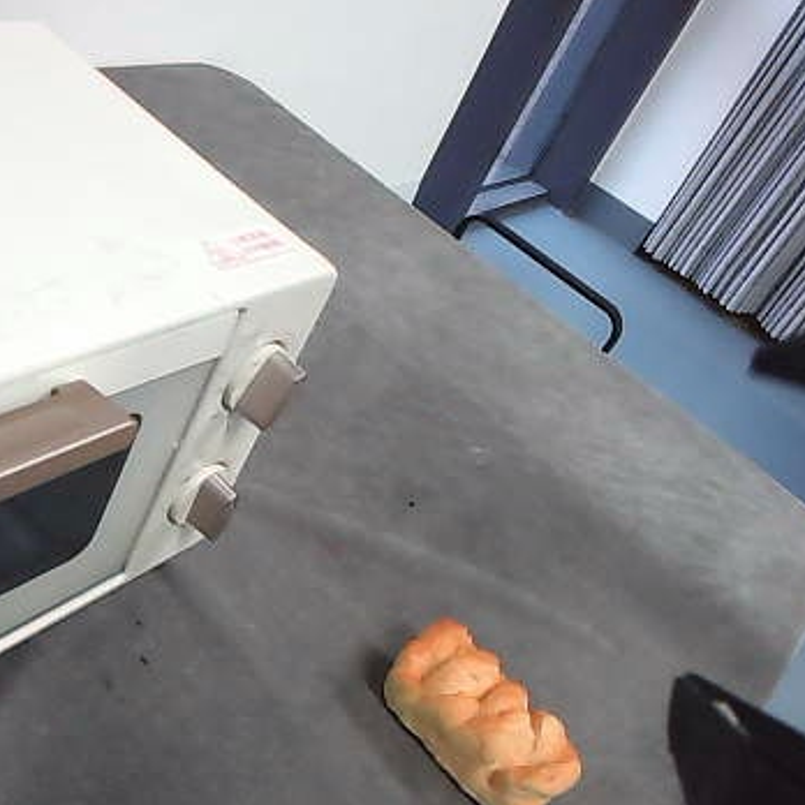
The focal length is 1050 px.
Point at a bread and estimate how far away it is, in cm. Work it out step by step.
Position in the image: (512, 757)
Endpoints: (404, 647), (553, 796)
Apparent size = √((553 - 404)² + (796 - 647)²) = 211 px
Actual size ≈ 10.2 cm
Depth = focal length · actual size / apparent size = 1050 · 10.2 / 211 = 50.8 cm
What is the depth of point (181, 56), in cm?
109.7
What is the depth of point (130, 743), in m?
0.48
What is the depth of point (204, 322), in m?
0.39
